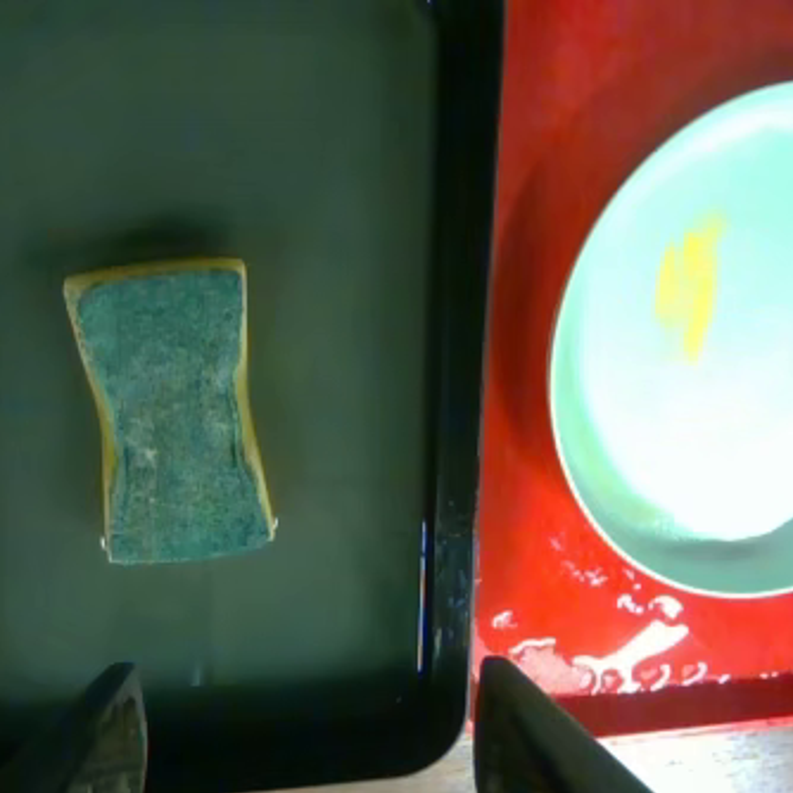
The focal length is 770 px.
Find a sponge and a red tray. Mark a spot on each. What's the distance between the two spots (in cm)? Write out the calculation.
Sponge: at (157, 312), depth ≈ 23.2 cm
Red tray: at (654, 656), depth ≈ 32.1 cm
Difference in the image plane ≈ 23.0 cm
Depth difference = 32.1 − 23.2 = 8.9 cm
Total distance = √(difference in the image plane² + depth difference²) = √(23.0² + 8.9²) = 24.7 cm
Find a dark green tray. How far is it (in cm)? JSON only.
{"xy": [53, 138], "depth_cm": 23.9}
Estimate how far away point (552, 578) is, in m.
0.30
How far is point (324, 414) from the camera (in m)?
0.27
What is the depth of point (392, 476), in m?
0.28
